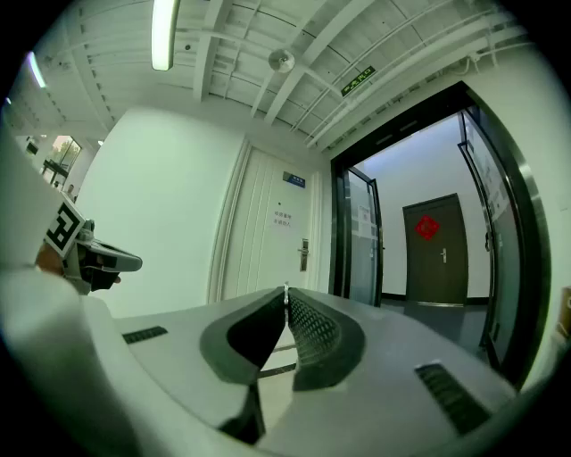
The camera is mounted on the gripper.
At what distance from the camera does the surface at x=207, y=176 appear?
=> 101.9 centimetres.
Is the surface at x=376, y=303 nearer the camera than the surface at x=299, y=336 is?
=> No.
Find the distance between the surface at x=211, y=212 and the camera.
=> 99.8 centimetres.
